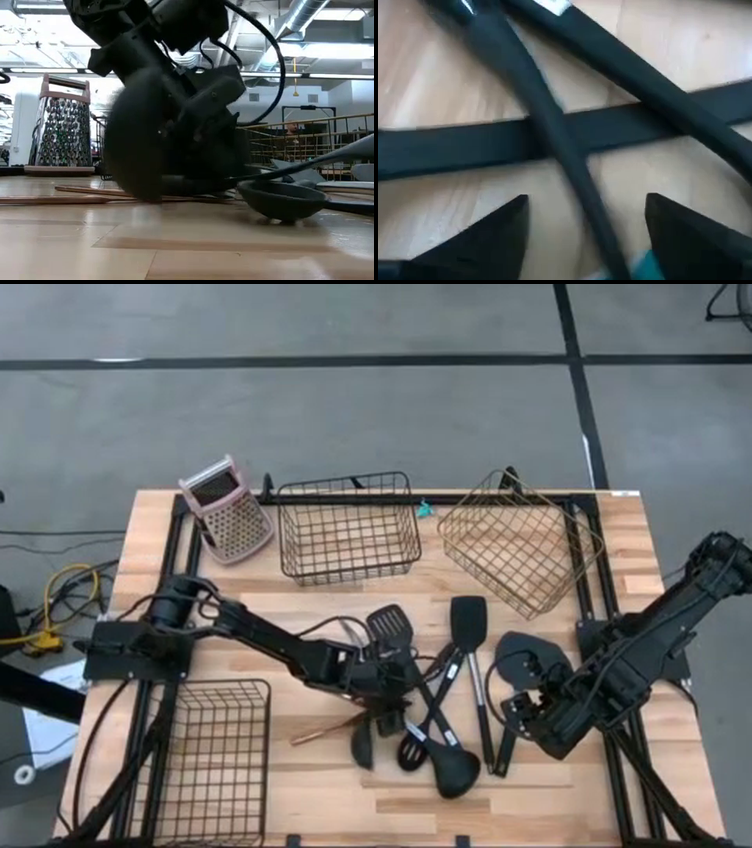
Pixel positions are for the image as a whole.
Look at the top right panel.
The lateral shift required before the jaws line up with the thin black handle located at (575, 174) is 0.2 inches left.
